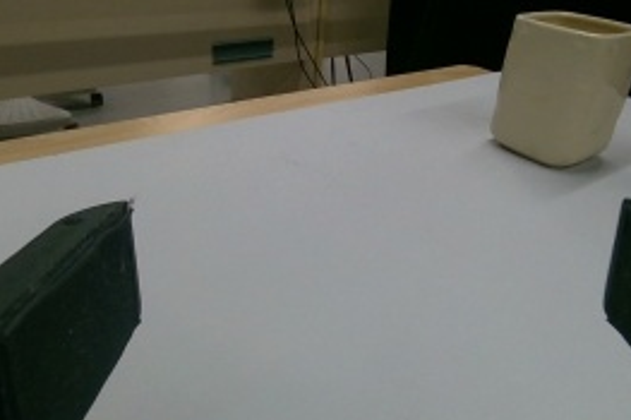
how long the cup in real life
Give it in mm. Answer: I make the cup about 131 millimeters.
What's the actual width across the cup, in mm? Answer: Something like 93 millimeters.
